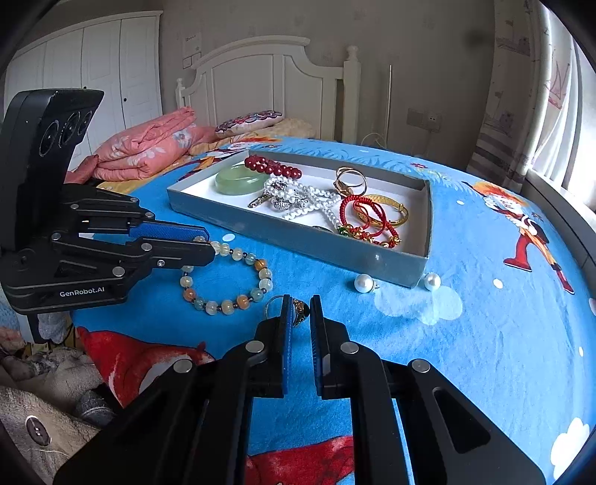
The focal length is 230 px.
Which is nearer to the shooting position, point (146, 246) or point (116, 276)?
point (116, 276)

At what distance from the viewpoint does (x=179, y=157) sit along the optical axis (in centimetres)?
108.0

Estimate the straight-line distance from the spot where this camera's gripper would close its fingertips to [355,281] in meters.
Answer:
0.05

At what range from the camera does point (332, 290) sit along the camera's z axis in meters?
0.17

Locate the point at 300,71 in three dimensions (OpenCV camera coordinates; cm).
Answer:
(0.6, -97.4, 100.6)

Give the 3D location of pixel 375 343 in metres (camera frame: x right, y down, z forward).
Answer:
(0.047, 0.060, 0.129)

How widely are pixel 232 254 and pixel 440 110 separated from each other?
3.891 feet

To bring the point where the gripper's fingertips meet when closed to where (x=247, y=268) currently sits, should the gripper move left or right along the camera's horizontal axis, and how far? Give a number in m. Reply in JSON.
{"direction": "left", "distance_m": 0.044}

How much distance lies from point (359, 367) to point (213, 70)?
73.16 inches

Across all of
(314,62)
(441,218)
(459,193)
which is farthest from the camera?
(314,62)

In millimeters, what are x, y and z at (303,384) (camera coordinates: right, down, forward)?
(2, 76, 111)

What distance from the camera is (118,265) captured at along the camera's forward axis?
0.09m

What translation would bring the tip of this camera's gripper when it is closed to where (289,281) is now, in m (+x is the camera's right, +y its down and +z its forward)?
(-0.009, -0.010, 0.044)

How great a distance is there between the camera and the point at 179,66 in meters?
1.35

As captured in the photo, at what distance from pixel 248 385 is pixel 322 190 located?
0.26 meters

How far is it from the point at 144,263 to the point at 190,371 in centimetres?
7.4

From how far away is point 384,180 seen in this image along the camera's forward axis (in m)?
0.28

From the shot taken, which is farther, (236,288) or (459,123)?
(459,123)

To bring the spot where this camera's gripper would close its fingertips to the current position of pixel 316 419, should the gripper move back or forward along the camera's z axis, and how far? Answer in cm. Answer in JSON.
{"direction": "back", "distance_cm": 3.4}

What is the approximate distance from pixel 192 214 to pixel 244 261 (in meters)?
0.11

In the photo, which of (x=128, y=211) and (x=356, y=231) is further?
(x=356, y=231)

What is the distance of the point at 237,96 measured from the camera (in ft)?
4.18

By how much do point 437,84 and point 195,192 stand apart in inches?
45.96

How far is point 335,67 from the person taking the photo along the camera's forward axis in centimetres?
93.6

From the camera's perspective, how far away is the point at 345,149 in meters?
0.47

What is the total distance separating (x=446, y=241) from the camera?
0.21 metres

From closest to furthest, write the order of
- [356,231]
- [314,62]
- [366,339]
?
[366,339], [356,231], [314,62]
